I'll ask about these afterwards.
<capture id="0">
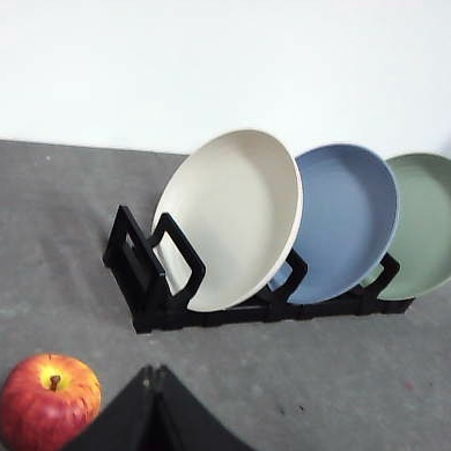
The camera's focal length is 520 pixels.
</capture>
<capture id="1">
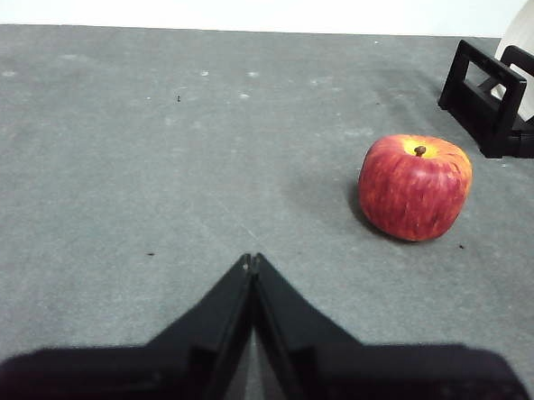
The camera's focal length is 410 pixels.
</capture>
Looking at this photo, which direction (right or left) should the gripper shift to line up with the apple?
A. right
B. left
A

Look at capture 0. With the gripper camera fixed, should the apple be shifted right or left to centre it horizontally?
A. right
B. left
A

